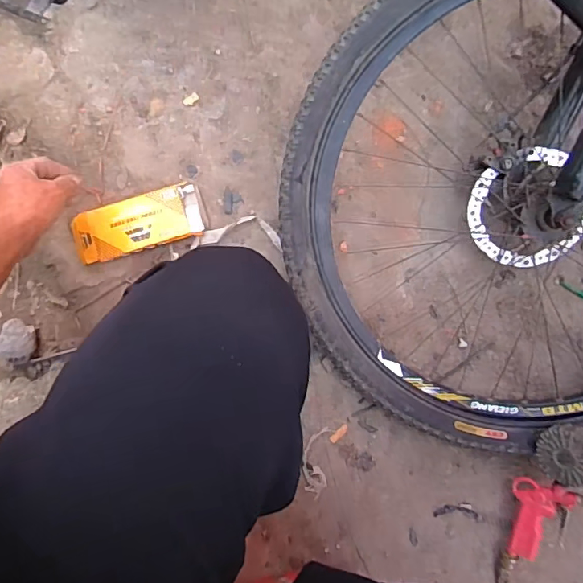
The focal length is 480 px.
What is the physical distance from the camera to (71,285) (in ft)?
2.25

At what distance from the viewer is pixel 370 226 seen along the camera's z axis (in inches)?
27.60

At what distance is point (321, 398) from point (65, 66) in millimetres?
621

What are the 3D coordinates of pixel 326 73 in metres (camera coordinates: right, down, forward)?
(0.040, -0.252, 0.551)

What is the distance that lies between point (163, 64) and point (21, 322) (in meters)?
0.43

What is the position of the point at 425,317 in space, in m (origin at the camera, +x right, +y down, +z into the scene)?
(0.194, 0.036, 0.699)

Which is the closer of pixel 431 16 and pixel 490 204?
pixel 431 16

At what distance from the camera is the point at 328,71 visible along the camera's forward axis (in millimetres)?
551

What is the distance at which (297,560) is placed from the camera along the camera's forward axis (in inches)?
27.60

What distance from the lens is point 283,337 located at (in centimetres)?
31.4

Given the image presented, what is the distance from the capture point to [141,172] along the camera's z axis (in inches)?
27.57

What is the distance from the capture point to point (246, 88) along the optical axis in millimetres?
700

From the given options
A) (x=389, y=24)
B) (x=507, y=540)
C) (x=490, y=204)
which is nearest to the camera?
(x=389, y=24)

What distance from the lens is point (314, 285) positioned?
2.033 feet

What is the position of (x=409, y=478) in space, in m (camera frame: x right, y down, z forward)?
(0.171, 0.270, 0.708)

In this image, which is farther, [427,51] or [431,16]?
[427,51]

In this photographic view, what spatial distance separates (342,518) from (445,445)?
18.3cm

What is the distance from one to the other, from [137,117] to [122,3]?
172 mm

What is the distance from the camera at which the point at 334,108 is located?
567 mm

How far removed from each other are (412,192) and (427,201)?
0.084ft

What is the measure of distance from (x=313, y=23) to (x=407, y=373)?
1.724 ft

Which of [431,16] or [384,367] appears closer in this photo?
[431,16]

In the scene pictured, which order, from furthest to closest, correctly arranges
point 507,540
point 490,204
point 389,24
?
1. point 507,540
2. point 490,204
3. point 389,24
